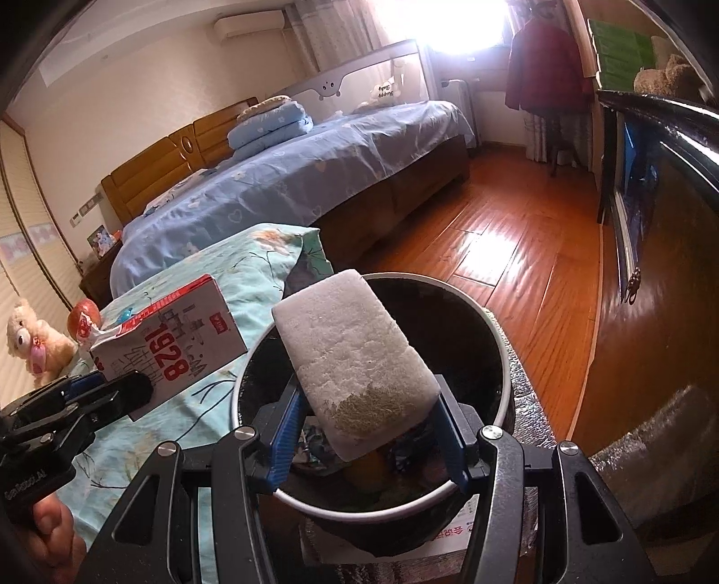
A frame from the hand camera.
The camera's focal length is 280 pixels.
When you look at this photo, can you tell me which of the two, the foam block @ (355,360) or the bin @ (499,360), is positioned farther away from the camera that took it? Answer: the bin
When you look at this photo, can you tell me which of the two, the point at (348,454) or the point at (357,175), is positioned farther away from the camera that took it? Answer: the point at (357,175)
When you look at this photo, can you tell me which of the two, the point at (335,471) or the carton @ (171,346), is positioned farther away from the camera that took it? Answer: the point at (335,471)
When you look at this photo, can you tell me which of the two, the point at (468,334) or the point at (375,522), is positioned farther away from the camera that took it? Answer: the point at (468,334)
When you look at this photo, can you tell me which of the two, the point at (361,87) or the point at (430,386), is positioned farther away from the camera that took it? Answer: the point at (361,87)
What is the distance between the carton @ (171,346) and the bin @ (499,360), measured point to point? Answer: 19.0 centimeters
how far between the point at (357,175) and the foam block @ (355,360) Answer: 88.2 centimeters
